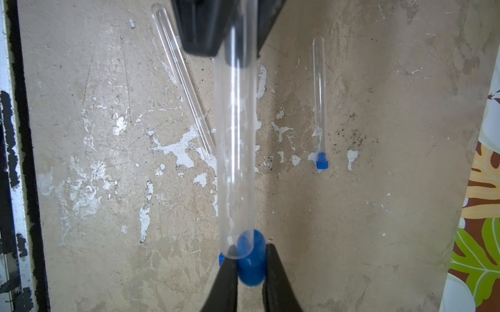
1. Would moving the capped tube located at <319, 95> leftward in the camera view bring it horizontally closer to the bare tube located at <185, 80>? Return JSON.
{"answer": "yes"}
2. Sweeping across the image from its right edge, which of the capped tube located at <319, 95> or the bare tube located at <185, 80> would the gripper draw level with first? Return JSON.
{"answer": "the capped tube"}
